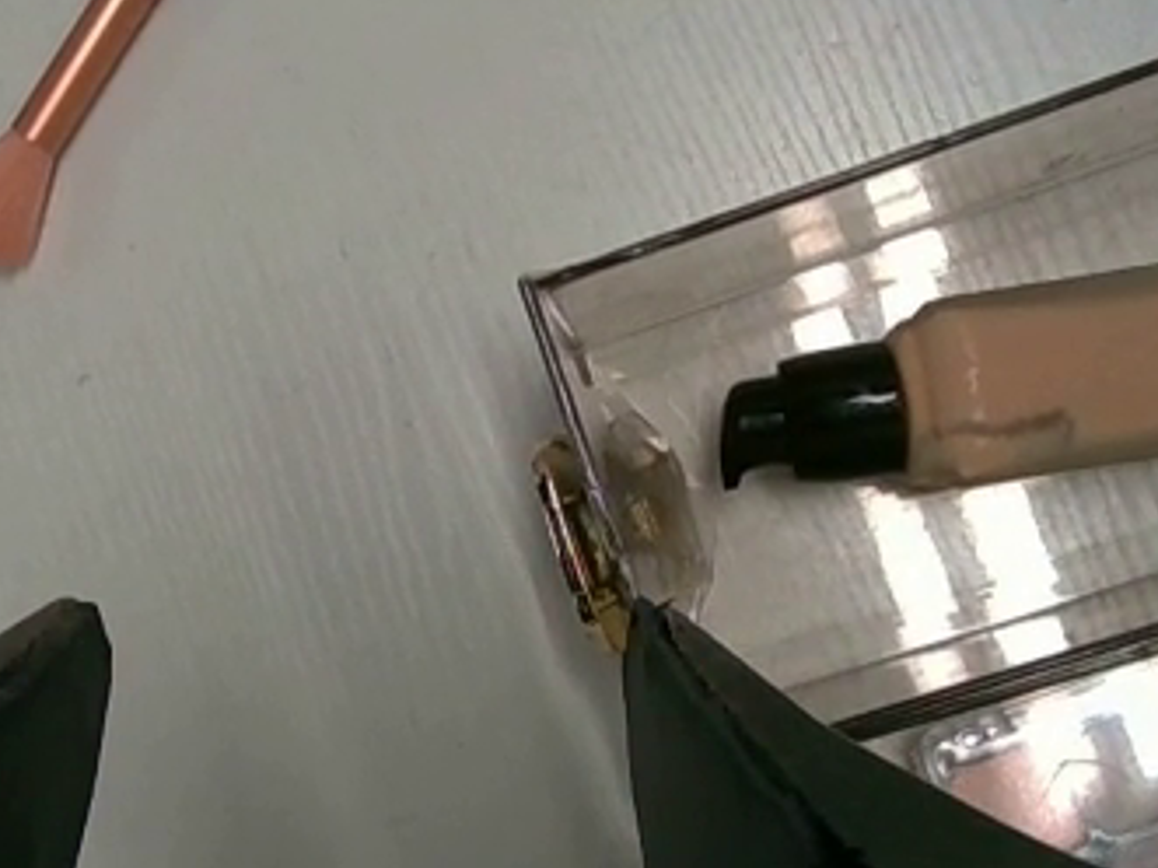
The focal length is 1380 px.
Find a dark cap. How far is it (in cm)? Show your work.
Pixel: (827, 418)
Edge pixels: (721, 422), (902, 408)
Size in pixels = √((902 - 721)² + (422 - 408)²) = 182 px
Actual size ≈ 3.0 cm
Depth = focal length · actual size / size in pixels = 1380 · 3.0 / 182 = 22.7 cm
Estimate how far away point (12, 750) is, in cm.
11.5
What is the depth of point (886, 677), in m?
0.26
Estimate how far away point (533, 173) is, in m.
0.28
